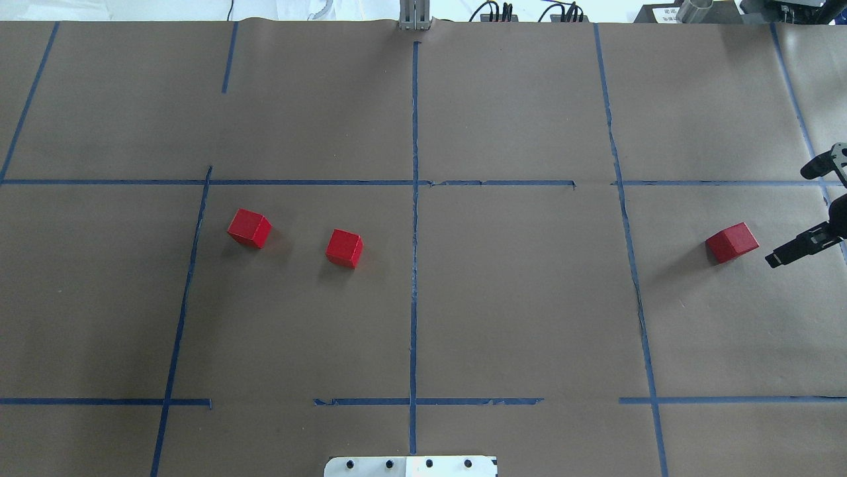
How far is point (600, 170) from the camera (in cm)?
90.9
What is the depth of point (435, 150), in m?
0.93
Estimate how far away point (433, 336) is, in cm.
79.3
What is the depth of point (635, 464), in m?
0.73
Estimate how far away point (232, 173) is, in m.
0.90
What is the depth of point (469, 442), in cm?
73.6
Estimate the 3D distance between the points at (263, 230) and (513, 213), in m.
0.46
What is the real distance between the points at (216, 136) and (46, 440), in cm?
58.7
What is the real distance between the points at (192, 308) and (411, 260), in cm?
39.0
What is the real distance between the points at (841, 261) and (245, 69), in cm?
122.1
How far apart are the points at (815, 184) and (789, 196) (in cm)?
5.9
